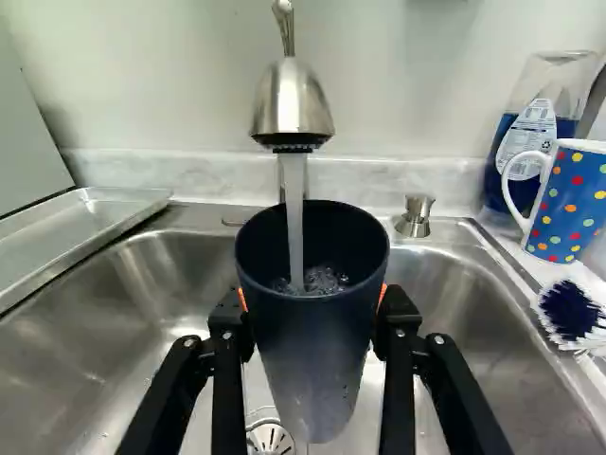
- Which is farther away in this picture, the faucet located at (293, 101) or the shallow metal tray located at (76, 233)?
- The shallow metal tray is more distant.
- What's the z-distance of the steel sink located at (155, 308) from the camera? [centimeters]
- The depth is 40.0 centimeters.
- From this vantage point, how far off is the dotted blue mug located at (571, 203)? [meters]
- Looks like 0.253 meters.
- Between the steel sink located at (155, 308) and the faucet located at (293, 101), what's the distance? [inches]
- That's roughly 17.1 inches.
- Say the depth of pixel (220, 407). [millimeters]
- Approximately 90 millimeters.
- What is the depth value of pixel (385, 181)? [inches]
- The depth is 16.3 inches.
